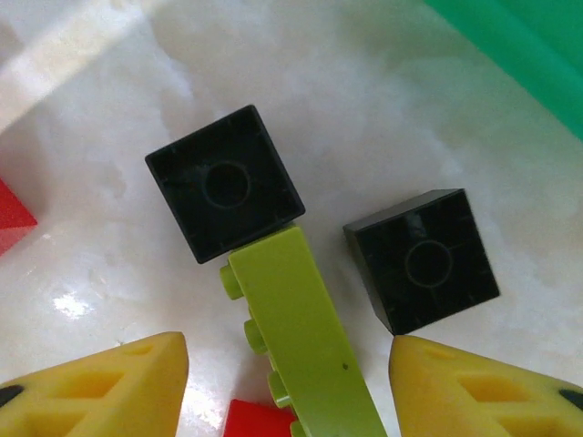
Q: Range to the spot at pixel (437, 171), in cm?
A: 11.9 centimeters.
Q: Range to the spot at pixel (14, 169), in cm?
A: 11.4 centimeters.
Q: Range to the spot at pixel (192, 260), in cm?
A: 11.8 centimeters.
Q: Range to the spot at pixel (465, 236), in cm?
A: 9.7 centimeters.
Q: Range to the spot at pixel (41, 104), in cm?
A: 11.3 centimeters.
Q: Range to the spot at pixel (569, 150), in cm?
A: 12.0 centimeters.
